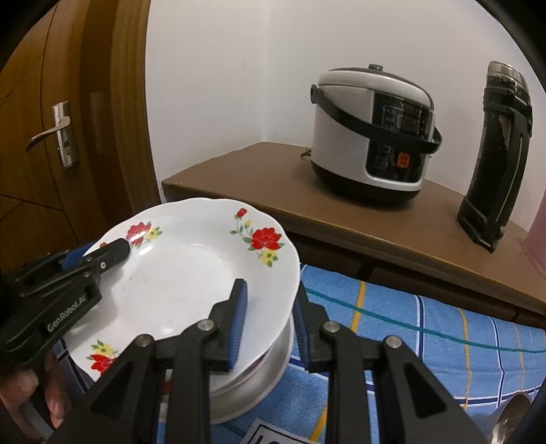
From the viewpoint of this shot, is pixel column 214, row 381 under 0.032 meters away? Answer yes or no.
no
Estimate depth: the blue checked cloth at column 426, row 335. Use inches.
6 inches
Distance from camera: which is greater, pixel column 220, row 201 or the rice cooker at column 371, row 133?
the rice cooker at column 371, row 133
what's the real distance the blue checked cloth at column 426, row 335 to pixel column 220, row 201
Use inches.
10 inches
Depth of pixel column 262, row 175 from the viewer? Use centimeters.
36 centimeters
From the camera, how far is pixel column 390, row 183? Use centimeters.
24 centimeters
